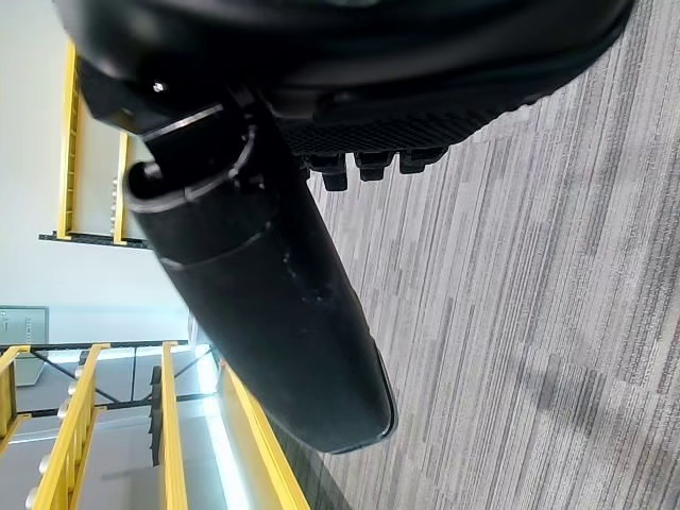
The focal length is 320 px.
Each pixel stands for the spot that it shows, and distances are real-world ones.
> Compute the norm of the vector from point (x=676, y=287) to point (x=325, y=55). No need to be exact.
Straight line: 63 centimetres.
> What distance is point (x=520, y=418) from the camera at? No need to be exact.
The depth is 63 centimetres.
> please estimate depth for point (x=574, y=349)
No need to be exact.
Close to 56 centimetres.
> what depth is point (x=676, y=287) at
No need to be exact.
I'd estimate 45 centimetres.
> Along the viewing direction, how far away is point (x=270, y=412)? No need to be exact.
Maybe 8 centimetres.
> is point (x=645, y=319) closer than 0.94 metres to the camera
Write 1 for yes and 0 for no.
1
